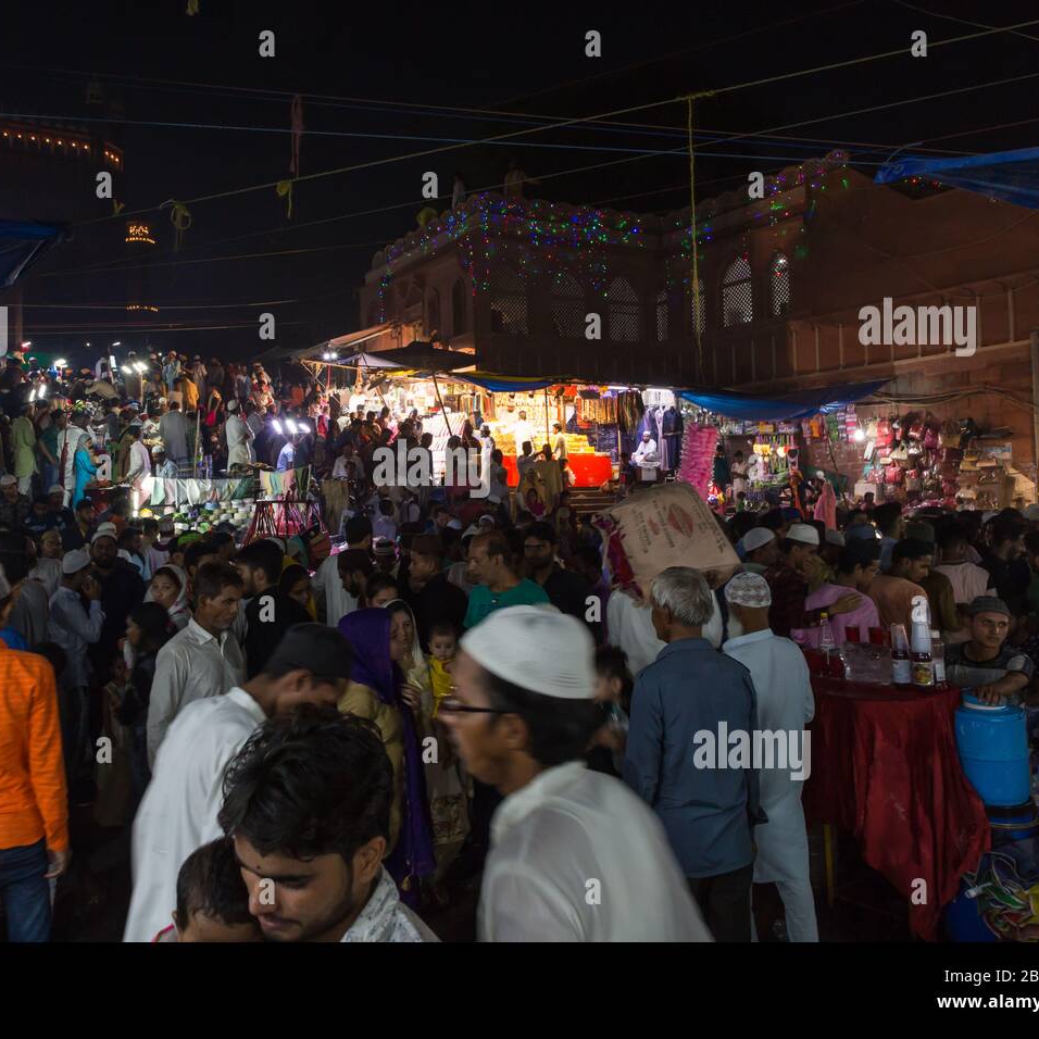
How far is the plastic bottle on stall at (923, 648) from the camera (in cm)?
457.4
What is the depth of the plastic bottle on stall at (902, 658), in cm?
477.7
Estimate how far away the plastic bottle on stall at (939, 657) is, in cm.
457.8
